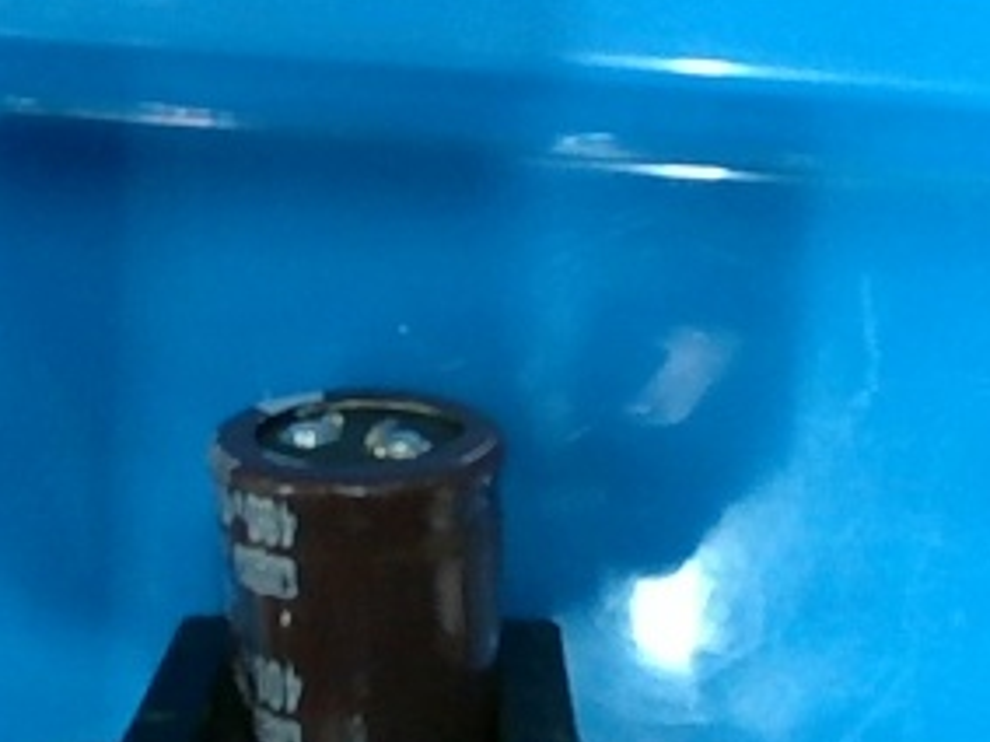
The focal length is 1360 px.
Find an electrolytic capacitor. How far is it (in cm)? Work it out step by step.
Pixel: (355, 708)
Endpoints: (250, 721), (495, 721)
Apparent size = 495 - 250 = 245 px
Actual size ≈ 2.4 cm
Distance from the camera = focal length * actual size / apparent size = 1360 * 2.4 / 245 = 13.3 cm
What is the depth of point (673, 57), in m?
0.116
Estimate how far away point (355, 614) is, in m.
0.125
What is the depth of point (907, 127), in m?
0.129
